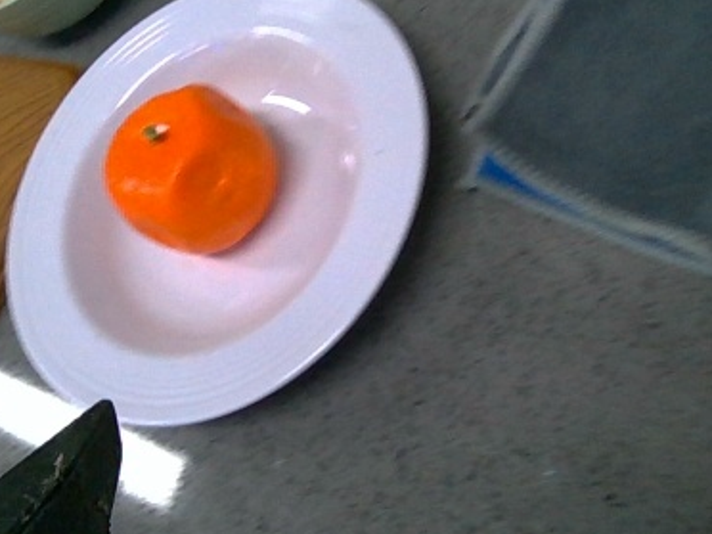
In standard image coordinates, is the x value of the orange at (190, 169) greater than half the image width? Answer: no
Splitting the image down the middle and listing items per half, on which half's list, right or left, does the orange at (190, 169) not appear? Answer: right
